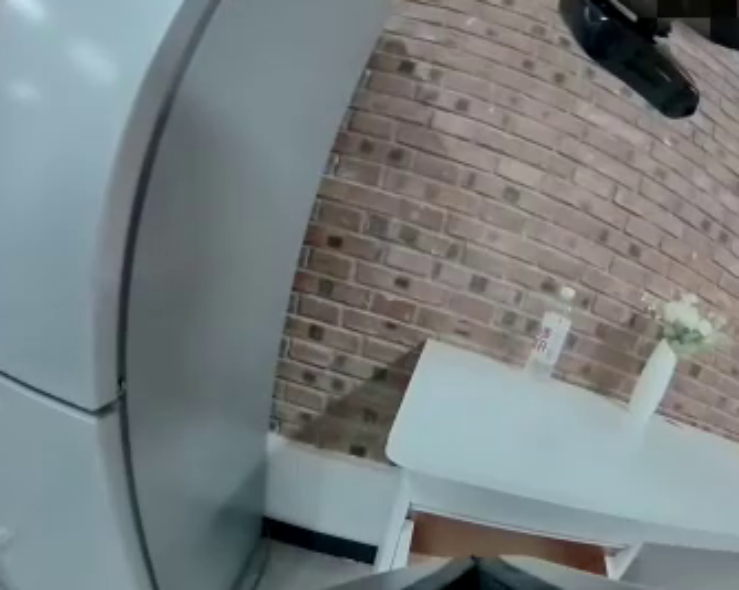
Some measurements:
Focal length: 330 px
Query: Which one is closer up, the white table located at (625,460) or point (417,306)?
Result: The closer one is the white table located at (625,460).
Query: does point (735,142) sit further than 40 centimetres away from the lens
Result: yes
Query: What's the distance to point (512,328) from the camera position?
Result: Estimated at 77.4 centimetres.
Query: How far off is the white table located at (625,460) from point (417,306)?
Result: roughly 57.4 centimetres
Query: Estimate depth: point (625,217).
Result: 71.1 centimetres.
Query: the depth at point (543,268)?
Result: 75.7 centimetres.
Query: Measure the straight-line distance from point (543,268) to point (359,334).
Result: 48.1 centimetres or so.
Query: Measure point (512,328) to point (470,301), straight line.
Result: Around 12.5 centimetres.
